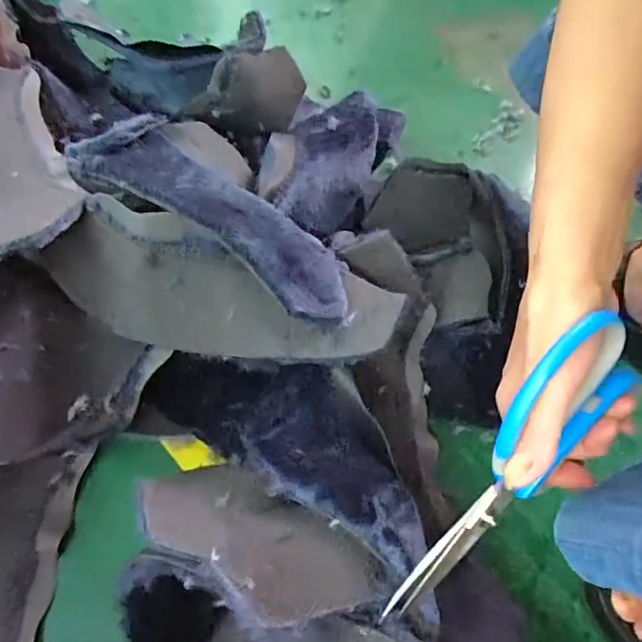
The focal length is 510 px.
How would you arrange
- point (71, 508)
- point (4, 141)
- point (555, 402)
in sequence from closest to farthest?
1. point (555, 402)
2. point (71, 508)
3. point (4, 141)

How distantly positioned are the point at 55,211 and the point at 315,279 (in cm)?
21.2

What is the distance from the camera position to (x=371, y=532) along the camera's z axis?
29.2 cm

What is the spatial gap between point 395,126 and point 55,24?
434 millimetres

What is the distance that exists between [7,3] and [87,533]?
0.646 metres

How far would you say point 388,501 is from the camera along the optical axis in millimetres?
320

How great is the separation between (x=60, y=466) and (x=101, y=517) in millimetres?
56

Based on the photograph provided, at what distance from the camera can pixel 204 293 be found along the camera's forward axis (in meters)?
0.395

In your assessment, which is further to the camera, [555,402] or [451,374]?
[451,374]

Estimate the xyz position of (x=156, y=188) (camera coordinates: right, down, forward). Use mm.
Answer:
(-128, -103, 398)

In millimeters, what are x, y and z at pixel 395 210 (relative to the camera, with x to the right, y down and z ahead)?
(81, -119, 551)

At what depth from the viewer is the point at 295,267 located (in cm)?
38.5

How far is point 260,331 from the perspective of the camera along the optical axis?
1.285 feet

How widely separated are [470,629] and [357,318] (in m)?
0.269

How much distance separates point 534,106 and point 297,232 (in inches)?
9.57

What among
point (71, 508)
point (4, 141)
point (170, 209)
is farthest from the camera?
point (4, 141)

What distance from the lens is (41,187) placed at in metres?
0.430

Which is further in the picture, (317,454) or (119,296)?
(119,296)

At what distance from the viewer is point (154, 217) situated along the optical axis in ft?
1.279

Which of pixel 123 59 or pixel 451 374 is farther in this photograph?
pixel 123 59

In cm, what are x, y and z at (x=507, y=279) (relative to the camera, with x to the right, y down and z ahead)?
(18.0, -4.0, 49.2)

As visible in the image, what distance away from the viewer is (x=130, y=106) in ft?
2.059

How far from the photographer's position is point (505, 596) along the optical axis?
426mm
